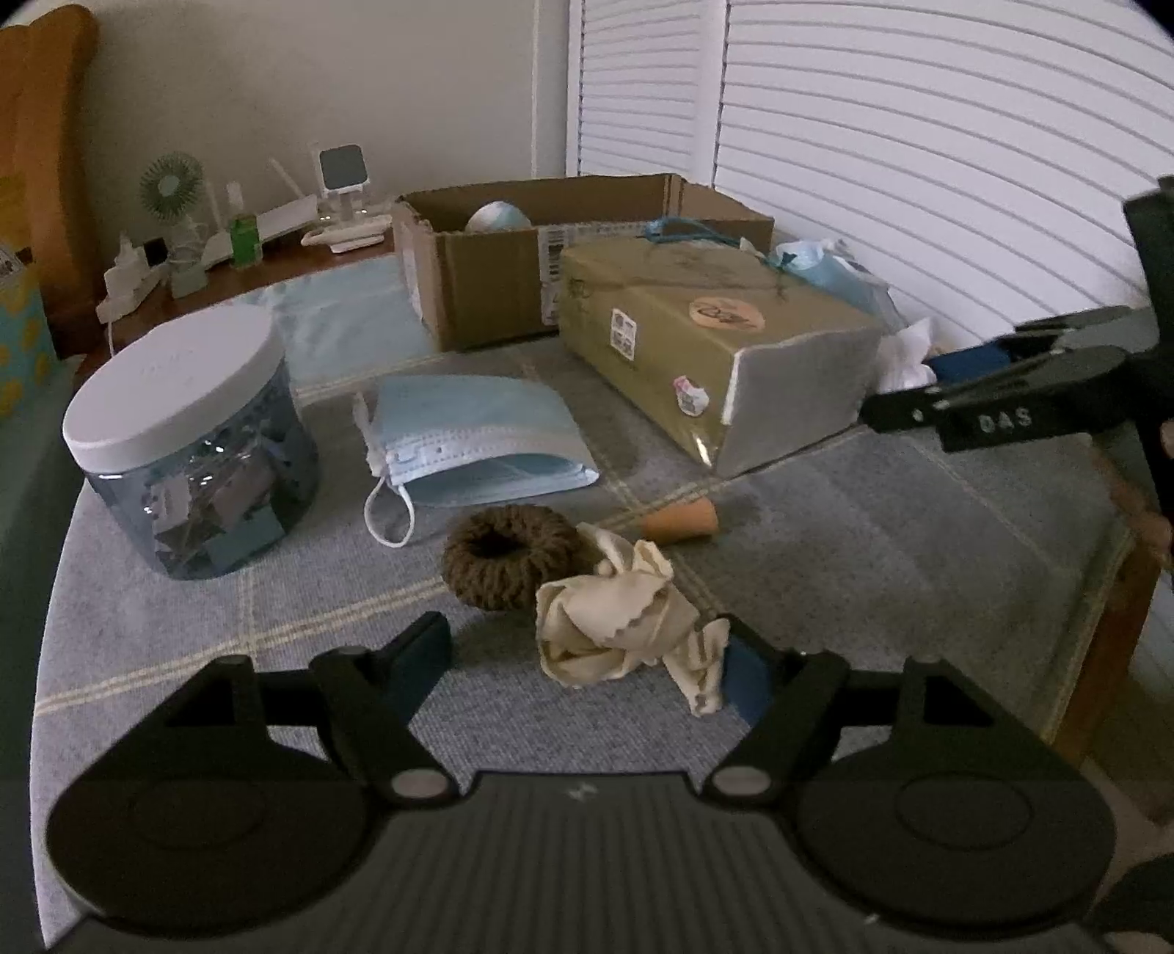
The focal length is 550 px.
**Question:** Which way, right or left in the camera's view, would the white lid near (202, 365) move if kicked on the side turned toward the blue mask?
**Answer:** left

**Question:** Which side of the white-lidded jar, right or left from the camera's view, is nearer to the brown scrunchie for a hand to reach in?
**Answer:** right

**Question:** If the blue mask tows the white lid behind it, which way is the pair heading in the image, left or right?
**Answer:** right

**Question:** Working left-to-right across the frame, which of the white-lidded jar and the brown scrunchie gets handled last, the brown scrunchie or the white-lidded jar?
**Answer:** the brown scrunchie

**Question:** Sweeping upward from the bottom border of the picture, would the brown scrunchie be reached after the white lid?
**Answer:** no

